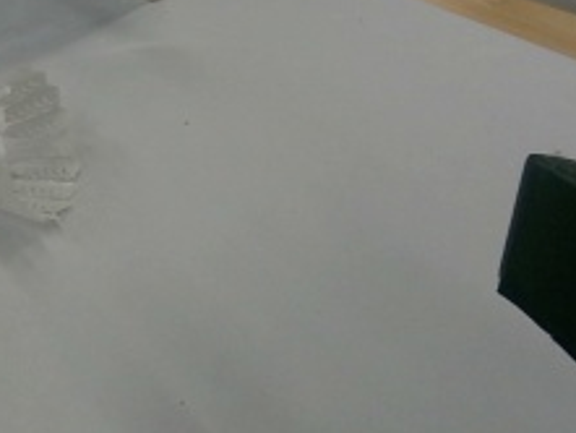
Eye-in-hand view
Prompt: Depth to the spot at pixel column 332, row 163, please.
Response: It's 27.7 cm away.

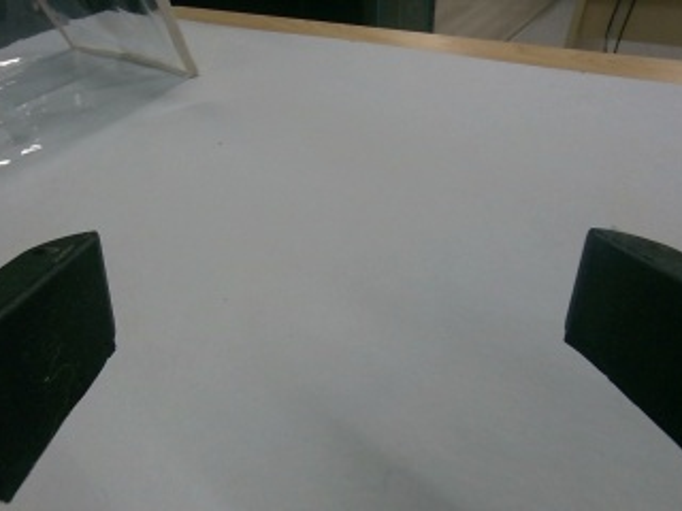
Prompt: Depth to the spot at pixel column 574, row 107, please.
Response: It's 31.7 cm away.

